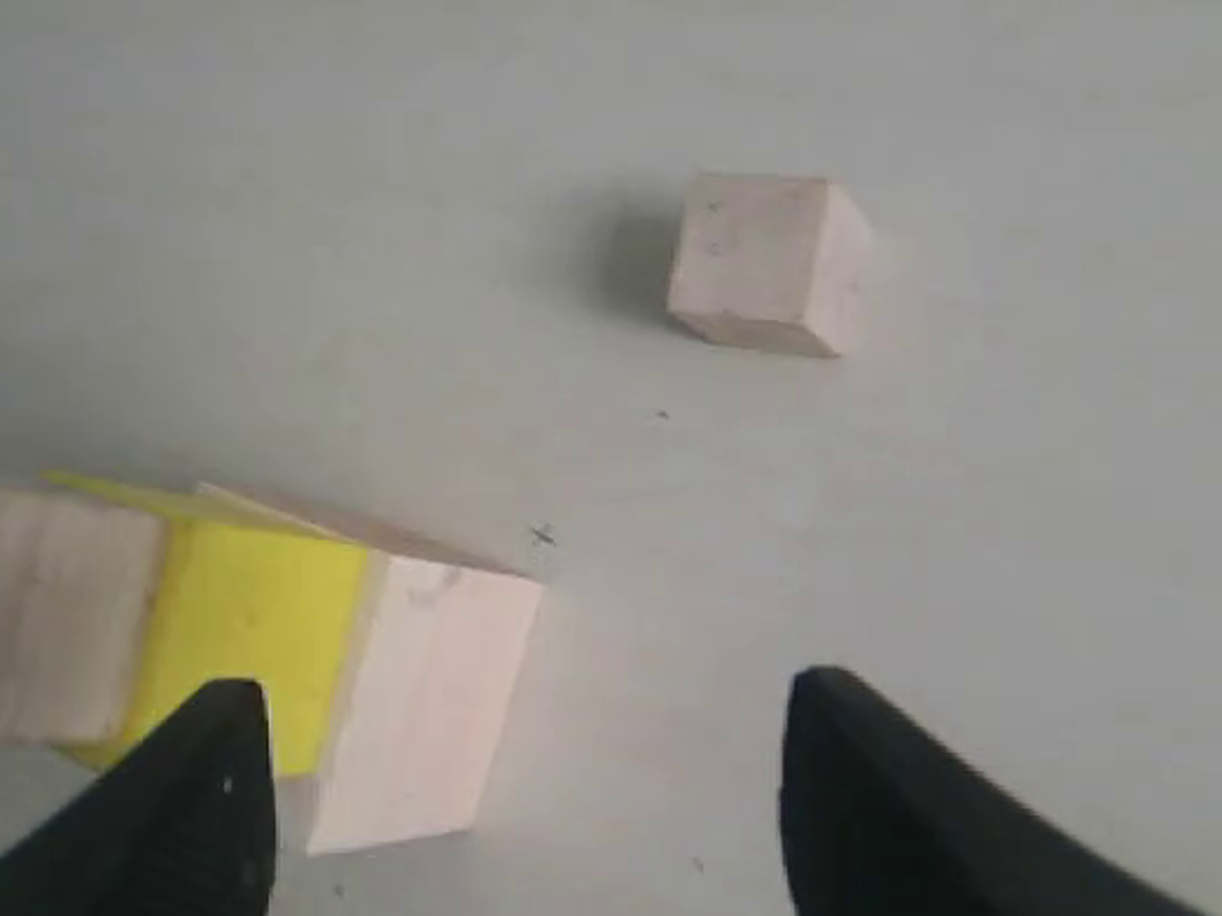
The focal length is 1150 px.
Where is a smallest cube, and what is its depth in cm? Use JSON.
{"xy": [772, 265], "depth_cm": 30.0}
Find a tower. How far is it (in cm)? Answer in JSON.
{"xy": [169, 625], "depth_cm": 25.8}
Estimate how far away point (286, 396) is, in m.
0.432
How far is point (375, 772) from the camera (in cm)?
31.6
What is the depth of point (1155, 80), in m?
0.296
